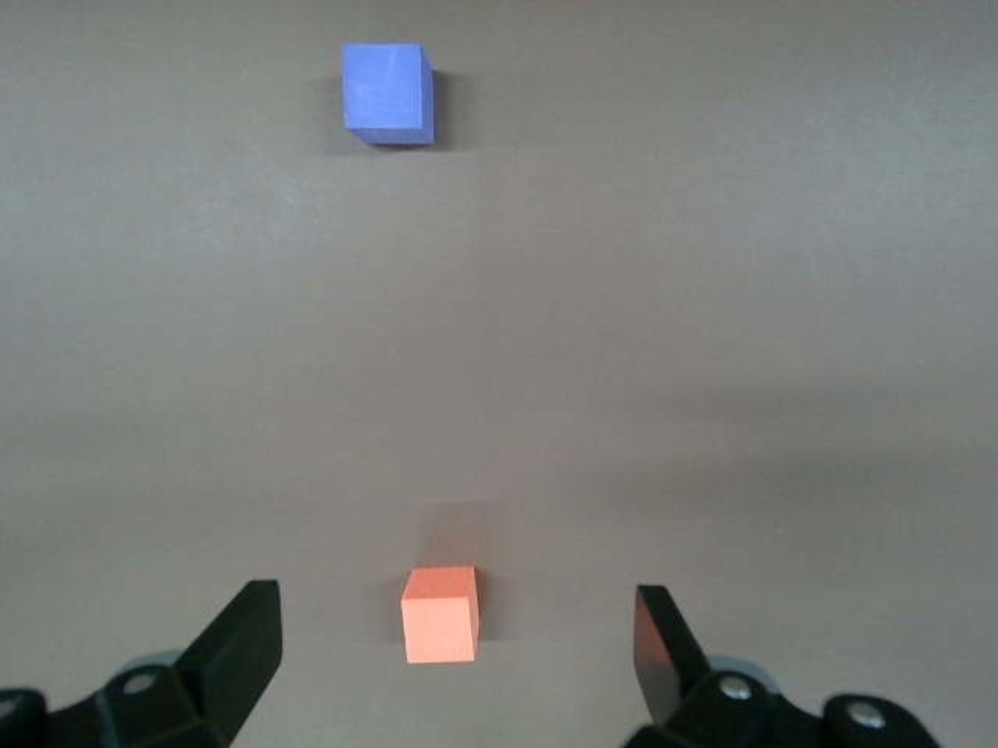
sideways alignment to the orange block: 4 centimetres to the left
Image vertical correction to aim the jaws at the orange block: down
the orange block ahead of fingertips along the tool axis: 35 centimetres
